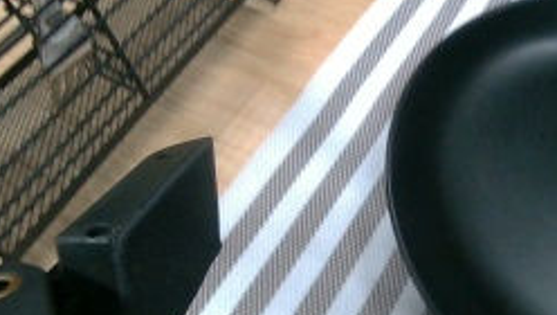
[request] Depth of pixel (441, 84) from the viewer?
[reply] Roughly 8.7 inches
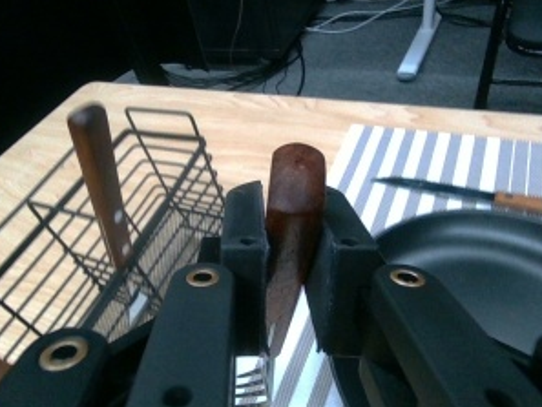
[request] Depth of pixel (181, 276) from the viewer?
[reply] Roughly 2.7 inches
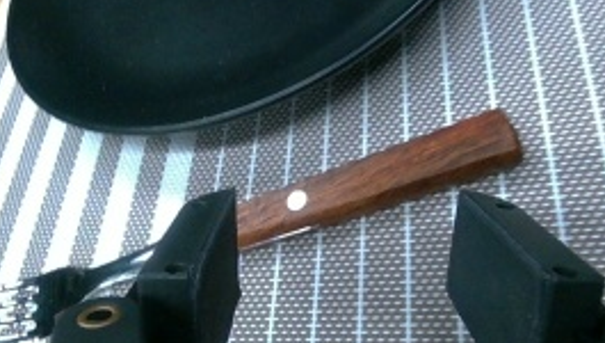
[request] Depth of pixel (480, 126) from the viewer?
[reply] Roughly 5.3 inches
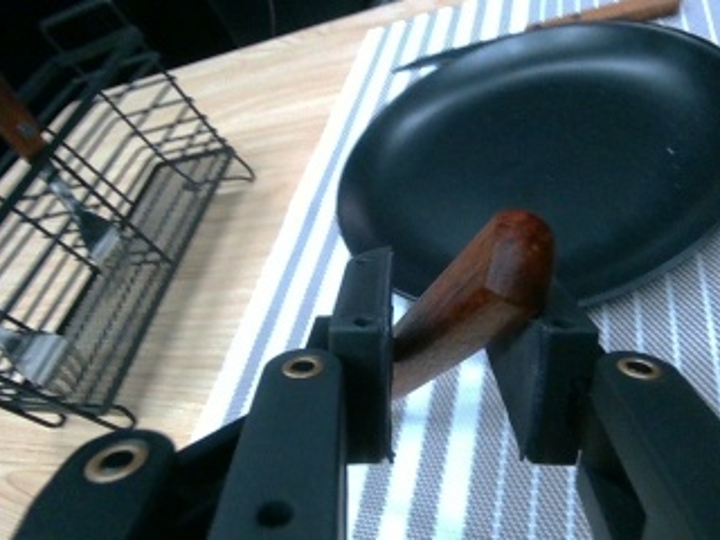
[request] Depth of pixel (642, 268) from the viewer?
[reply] Roughly 7.2 inches
